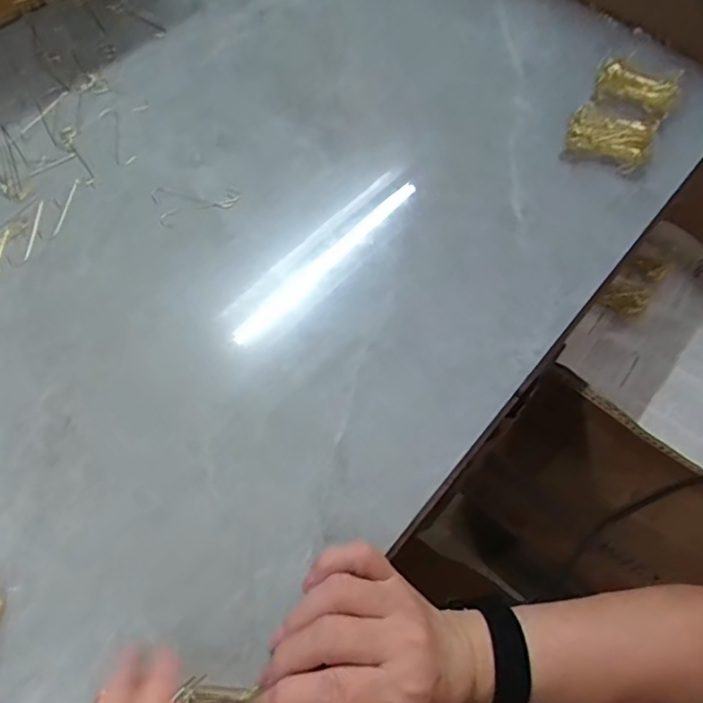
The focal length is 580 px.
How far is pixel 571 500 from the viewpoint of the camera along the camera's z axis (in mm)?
685

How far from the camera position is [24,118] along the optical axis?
49.1cm

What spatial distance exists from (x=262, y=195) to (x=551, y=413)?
13.00 inches

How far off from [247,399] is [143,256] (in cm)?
14.3

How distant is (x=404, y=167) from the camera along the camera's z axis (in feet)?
1.578

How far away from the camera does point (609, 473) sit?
575 mm

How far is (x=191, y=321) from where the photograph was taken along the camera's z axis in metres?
0.411

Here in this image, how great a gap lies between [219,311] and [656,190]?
369 millimetres

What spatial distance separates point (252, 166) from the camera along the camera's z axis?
0.474 m

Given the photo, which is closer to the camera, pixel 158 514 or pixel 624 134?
pixel 158 514

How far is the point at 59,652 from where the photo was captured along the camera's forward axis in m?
0.306

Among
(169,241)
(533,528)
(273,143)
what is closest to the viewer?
(169,241)

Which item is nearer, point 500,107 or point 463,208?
point 463,208

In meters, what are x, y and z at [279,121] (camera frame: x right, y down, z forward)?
(-0.062, -0.198, 0.503)

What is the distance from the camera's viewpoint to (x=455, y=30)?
61.9 cm

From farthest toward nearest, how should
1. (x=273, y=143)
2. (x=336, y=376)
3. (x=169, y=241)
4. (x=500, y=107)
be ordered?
(x=500, y=107)
(x=273, y=143)
(x=169, y=241)
(x=336, y=376)

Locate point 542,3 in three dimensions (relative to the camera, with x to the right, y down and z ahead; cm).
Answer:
(20.7, -37.8, 63.4)

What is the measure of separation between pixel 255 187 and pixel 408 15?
0.298 metres

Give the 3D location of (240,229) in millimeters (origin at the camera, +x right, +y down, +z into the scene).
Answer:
(-86, -94, 451)

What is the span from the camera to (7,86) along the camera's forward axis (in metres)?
0.506

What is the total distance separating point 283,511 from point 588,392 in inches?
11.09

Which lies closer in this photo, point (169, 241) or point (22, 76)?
point (169, 241)

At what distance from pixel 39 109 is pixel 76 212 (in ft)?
0.402
